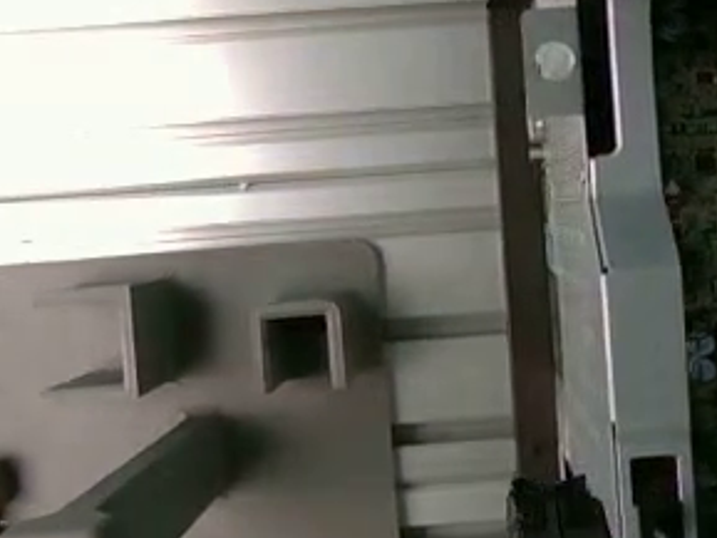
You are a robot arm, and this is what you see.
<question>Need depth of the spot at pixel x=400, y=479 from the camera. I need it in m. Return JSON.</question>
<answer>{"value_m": 0.380}</answer>
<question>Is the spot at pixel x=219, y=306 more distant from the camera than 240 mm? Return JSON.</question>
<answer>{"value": true}</answer>
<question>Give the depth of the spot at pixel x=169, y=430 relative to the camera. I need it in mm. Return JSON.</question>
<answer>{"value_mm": 384}</answer>
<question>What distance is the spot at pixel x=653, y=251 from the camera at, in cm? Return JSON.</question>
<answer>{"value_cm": 20.2}</answer>
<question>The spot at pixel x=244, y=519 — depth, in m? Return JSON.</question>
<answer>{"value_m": 0.384}</answer>
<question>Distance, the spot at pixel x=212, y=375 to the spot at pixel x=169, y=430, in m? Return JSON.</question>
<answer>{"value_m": 0.025}</answer>
